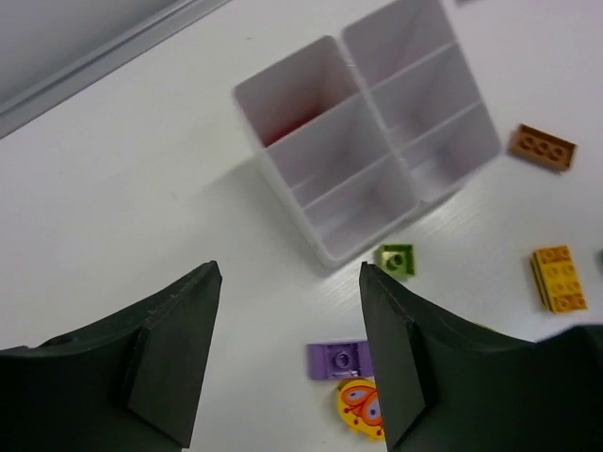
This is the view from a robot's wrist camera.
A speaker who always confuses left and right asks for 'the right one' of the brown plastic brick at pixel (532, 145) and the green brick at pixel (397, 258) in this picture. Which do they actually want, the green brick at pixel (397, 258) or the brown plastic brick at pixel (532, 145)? the green brick
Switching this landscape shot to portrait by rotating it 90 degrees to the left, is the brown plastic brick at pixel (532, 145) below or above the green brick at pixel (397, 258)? above
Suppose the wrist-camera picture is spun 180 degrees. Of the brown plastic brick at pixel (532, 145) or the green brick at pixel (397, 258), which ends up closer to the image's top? the green brick
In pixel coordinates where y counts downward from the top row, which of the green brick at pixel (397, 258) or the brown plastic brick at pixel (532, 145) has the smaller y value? the brown plastic brick
